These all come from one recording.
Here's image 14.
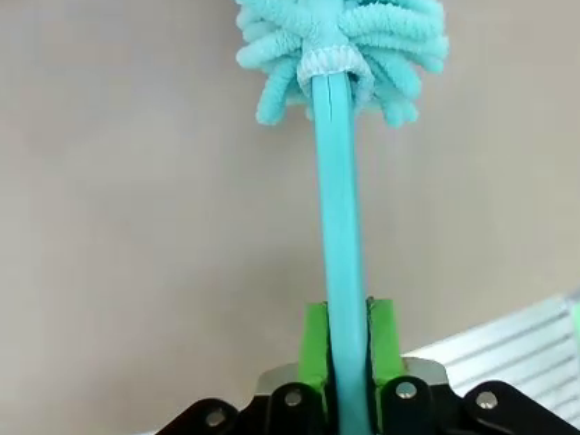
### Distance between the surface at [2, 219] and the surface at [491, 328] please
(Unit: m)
Approx. 0.466 m

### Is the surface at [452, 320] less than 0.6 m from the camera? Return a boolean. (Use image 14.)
True

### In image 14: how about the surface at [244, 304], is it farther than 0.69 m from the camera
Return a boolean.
False

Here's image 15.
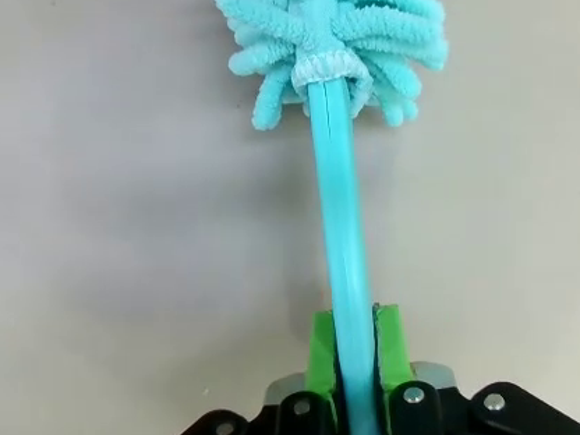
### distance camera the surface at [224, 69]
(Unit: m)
Approx. 0.195 m

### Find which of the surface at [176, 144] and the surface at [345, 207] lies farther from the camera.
The surface at [176, 144]

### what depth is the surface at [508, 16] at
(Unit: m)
Approx. 0.208 m

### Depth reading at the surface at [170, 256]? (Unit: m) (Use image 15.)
Approx. 0.196 m

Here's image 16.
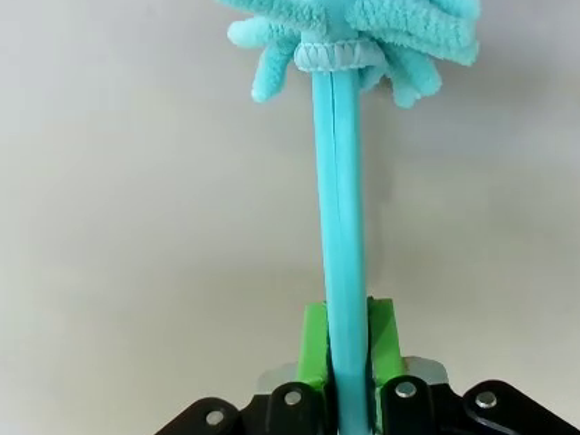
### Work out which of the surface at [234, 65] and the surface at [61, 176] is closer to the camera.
The surface at [234, 65]

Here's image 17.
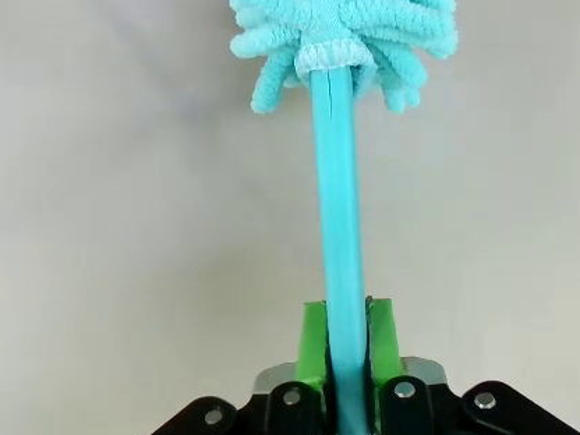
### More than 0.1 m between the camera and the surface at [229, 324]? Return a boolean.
True

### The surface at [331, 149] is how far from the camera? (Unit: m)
Approx. 0.117 m

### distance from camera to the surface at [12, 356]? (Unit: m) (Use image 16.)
Approx. 0.281 m

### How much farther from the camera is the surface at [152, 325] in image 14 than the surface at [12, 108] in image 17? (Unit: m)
0.088 m

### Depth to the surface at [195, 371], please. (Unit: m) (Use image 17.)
Approx. 0.281 m

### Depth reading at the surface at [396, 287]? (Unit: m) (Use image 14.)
Approx. 0.335 m

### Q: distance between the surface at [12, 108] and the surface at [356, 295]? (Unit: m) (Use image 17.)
Approx. 0.221 m

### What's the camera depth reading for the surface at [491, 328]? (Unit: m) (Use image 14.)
Approx. 0.500 m

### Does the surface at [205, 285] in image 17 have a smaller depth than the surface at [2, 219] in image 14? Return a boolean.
True

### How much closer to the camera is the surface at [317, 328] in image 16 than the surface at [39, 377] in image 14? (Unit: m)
0.202 m

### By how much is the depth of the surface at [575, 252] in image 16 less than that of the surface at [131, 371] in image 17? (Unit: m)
0.093 m

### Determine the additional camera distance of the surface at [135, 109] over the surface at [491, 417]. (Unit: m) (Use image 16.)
Approx. 0.123 m

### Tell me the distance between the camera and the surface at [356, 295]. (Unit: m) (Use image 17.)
Approx. 0.119 m

